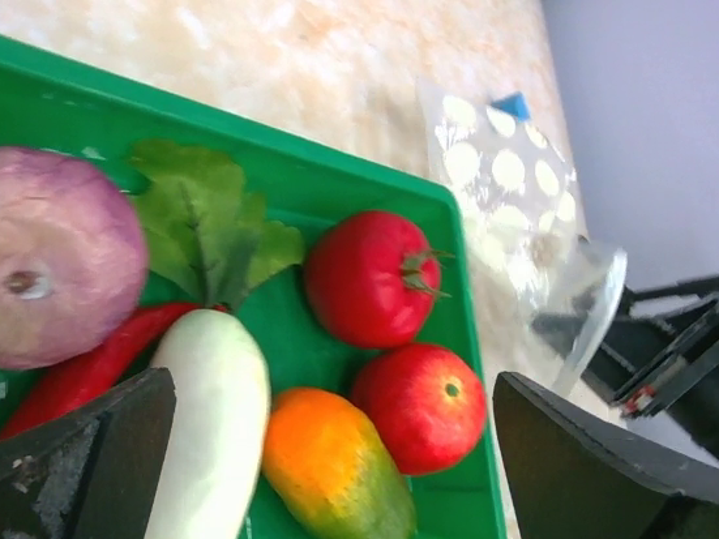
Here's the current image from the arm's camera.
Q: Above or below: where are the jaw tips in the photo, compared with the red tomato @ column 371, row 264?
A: below
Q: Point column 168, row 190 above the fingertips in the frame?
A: yes
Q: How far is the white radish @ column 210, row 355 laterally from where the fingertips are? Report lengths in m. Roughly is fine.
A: left by 0.05
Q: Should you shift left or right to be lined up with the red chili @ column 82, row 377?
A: left
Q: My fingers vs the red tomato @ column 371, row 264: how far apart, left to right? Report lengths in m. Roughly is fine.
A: right by 0.02
